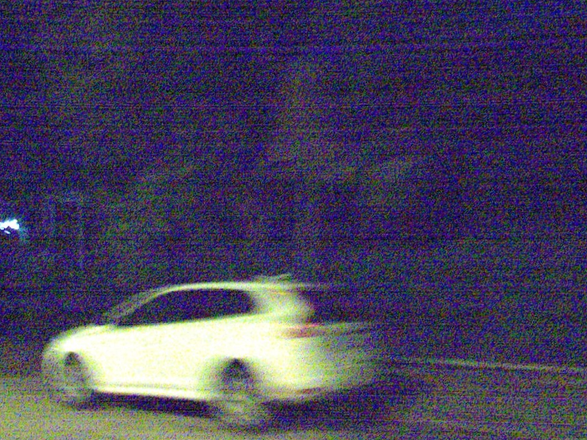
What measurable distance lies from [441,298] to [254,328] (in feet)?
14.4

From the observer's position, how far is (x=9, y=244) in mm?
18274

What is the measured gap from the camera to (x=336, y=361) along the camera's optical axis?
7127mm

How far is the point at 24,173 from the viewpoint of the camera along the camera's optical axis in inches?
769

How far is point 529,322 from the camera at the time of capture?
9797 mm

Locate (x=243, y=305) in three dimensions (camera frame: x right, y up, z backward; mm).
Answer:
(-566, -927, -7299)

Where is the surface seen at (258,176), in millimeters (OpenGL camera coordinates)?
(-665, 760, -12278)

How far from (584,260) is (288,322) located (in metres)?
4.87

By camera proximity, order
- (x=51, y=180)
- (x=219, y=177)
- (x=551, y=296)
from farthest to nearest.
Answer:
1. (x=51, y=180)
2. (x=219, y=177)
3. (x=551, y=296)

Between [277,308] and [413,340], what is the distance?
4745 mm

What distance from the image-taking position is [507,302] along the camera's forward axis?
1015 cm

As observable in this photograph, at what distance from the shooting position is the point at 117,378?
7958 millimetres

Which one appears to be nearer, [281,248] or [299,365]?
[299,365]

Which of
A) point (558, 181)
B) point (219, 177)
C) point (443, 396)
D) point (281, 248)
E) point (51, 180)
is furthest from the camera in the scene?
point (51, 180)

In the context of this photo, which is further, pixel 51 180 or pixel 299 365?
pixel 51 180

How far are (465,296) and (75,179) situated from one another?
15.4 meters

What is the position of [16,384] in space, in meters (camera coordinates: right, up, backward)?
(-4.93, -2.82, -11.07)

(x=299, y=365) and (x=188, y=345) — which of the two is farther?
(x=188, y=345)

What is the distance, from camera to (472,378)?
10001 mm

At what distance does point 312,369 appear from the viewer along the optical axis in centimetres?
675

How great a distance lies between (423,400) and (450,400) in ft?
1.09

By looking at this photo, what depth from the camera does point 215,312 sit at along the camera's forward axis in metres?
7.36

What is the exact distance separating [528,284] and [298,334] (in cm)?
444
